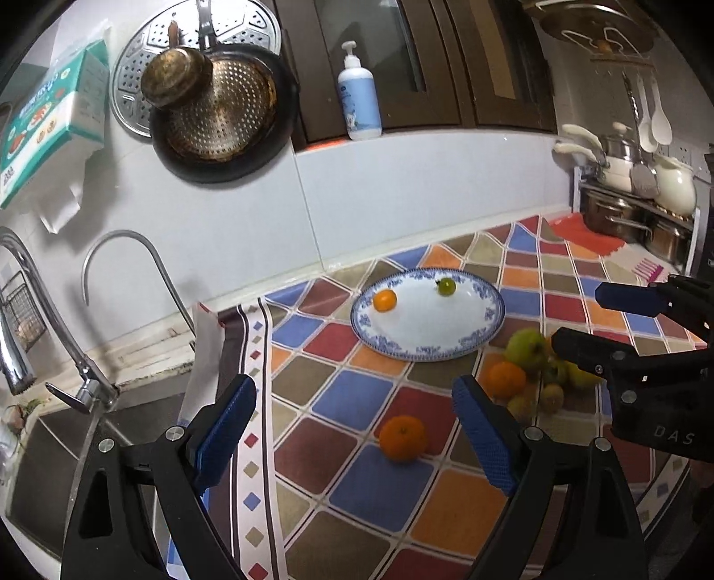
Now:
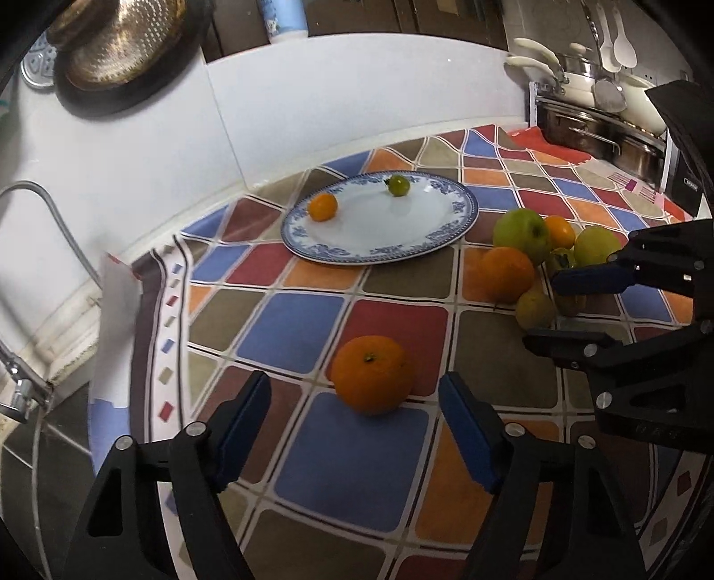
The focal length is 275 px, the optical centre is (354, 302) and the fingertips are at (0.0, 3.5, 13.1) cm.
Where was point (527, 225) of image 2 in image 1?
[529, 346]
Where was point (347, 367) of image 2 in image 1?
[388, 432]
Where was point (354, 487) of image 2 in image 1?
[379, 503]
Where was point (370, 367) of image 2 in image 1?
[402, 435]
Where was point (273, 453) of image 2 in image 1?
[332, 478]
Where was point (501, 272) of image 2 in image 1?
[501, 382]
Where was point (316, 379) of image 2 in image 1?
[367, 436]
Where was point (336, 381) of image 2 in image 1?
[380, 439]
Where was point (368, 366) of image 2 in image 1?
[402, 435]
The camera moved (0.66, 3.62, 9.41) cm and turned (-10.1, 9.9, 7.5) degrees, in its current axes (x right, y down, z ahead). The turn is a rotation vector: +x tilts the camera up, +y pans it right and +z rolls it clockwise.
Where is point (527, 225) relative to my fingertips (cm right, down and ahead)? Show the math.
In image 1: (529, 346)
Lens distortion: too large to triangulate
Depth by eye ≈ 17.0 cm
Right of the camera ≈ 13.0 cm
Down from the camera ≈ -5.8 cm
Offset = (right, down, depth) − fingertips = (13.0, -5.8, 17.0) − (0.0, 3.5, 13.1) = (13.0, -9.3, 3.9) cm
Between the fingers? no
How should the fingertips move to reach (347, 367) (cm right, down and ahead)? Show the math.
In image 1: (388, 432)
Lens distortion: small
Without the rotation = (388, 432) rotated by (10.1, -9.9, -7.5) degrees = (352, 374)
Parallax in y = 374 − 367 = 7 px, too small to triangulate
Depth by eye ≈ 13.1 cm
Right of the camera = (x − centre x) × depth ÷ focal length = (347 − 354) × 13.1 ÷ 275 = -0.3 cm
Down from the camera = (y − centre y) × depth ÷ focal length = (367 − 302) × 13.1 ÷ 275 = 3.1 cm
Offset = (right, down, depth) − fingertips = (-0.3, 3.1, 13.1) − (0.0, 3.5, 13.1) = (-0.3, -0.4, 0.0) cm
Between the fingers? yes
